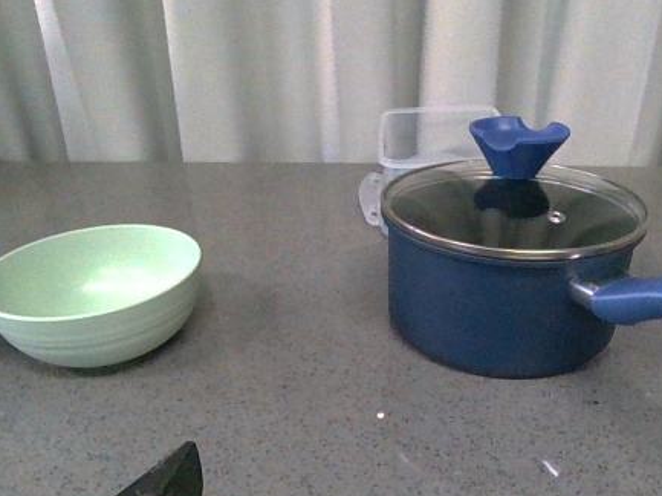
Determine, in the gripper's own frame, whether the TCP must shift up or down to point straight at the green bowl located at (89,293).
Down.
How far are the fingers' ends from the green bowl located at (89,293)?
Around 413 millimetres.
